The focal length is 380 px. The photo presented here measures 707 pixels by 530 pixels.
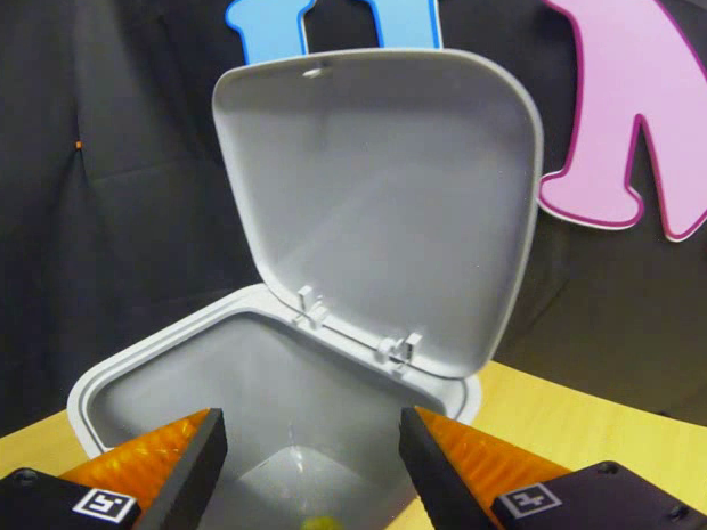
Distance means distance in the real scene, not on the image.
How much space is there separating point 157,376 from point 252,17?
1.570 ft

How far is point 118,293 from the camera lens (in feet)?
2.177

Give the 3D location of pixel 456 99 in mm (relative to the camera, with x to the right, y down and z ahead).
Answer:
(43, -73, 127)

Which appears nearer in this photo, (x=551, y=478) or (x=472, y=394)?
(x=551, y=478)

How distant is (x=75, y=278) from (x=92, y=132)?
40.2 cm

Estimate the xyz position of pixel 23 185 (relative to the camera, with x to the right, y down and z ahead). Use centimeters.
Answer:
(-66.8, -19.1, 49.9)

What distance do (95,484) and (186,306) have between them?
2.143ft

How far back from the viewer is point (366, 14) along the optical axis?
31.4 centimetres

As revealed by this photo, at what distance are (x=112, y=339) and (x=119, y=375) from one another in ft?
2.331

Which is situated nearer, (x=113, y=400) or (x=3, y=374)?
(x=113, y=400)

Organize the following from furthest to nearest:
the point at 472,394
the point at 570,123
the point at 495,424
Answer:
the point at 495,424 > the point at 570,123 > the point at 472,394

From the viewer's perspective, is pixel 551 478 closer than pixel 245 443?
Yes

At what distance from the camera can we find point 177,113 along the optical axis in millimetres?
437

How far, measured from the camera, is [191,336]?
274mm

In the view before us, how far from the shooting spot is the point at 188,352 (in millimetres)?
276

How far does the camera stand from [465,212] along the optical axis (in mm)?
160

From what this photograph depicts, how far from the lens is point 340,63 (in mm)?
141

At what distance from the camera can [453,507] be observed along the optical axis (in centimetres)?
7.8

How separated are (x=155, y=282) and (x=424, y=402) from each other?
23.75 inches

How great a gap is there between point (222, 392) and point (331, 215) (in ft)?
0.772

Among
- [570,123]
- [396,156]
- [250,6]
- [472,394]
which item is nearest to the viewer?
[396,156]

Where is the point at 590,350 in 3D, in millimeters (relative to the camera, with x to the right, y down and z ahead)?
(341, 134, 424)

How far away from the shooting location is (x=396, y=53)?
0.124 meters
